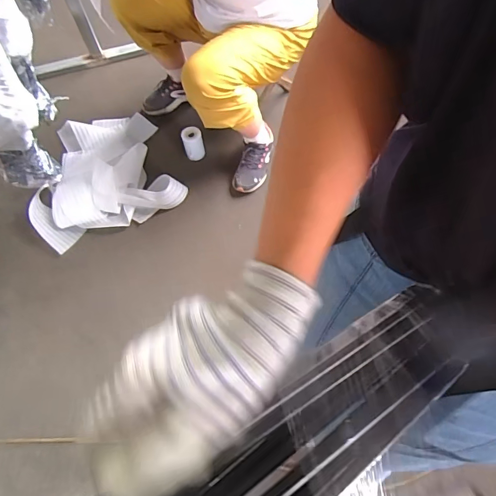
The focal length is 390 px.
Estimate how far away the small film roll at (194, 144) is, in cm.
137.8
